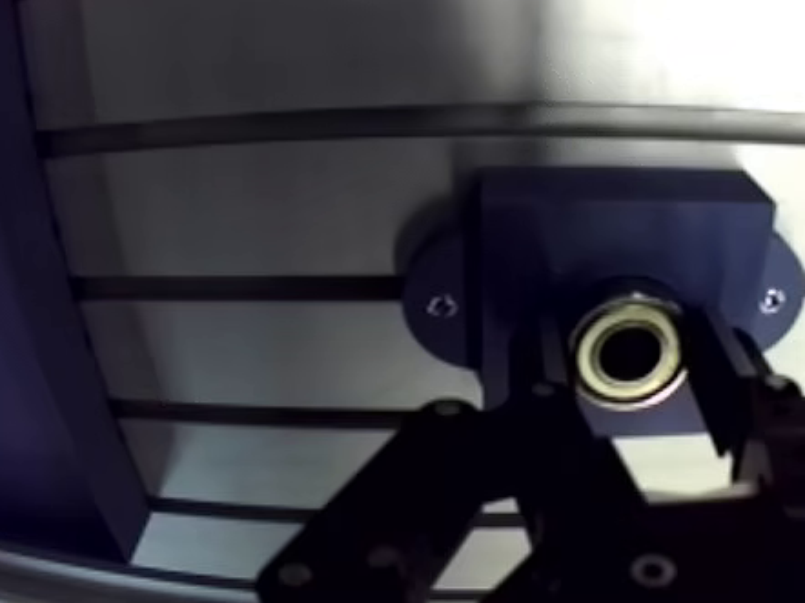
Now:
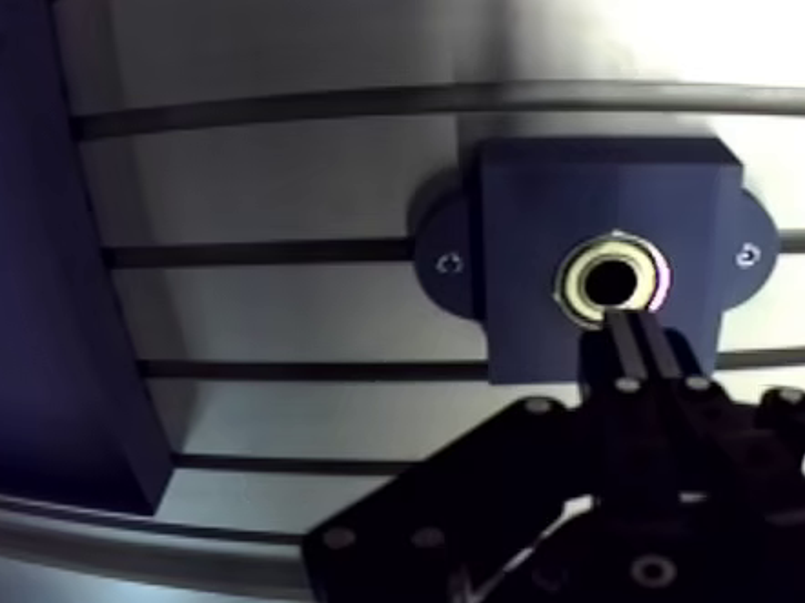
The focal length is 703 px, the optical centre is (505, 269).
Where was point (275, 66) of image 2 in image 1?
[260, 81]
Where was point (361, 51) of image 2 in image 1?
[356, 66]
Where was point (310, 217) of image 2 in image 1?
[296, 250]
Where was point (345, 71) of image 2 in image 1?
[337, 89]
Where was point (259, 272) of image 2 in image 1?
[239, 308]
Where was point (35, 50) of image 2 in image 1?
out of view
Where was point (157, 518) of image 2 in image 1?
[133, 562]
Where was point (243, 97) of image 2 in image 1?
[223, 115]
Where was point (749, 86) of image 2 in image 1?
[782, 114]
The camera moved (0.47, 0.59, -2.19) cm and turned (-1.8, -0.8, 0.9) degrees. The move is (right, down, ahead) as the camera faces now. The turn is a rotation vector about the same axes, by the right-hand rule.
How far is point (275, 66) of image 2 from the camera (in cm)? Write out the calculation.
In image 1: (260, 81)
Lens distortion: too large to triangulate
Depth ≈ 19.5 cm
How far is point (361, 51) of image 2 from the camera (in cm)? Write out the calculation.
In image 1: (356, 66)
Lens distortion: too large to triangulate
Depth ≈ 19.5 cm
